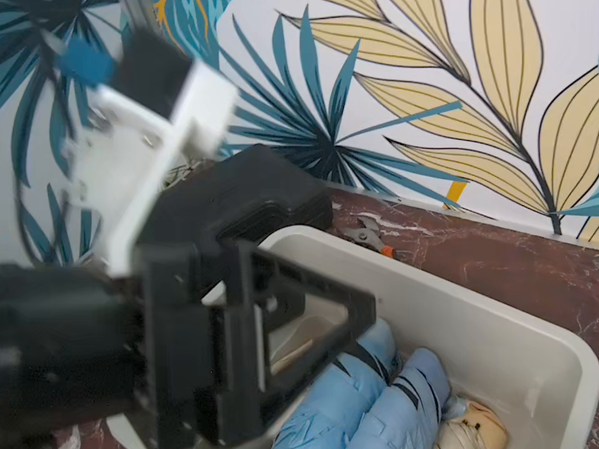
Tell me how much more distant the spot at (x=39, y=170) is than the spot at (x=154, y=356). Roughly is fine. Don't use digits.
Fifty-seven centimetres
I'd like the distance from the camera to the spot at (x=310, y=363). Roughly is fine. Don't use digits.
Eighteen centimetres
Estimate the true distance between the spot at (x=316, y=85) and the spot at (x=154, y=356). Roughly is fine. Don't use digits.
Fifty-eight centimetres
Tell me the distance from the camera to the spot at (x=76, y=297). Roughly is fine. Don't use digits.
Seventeen centimetres
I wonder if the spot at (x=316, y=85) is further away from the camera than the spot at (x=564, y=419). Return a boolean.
True
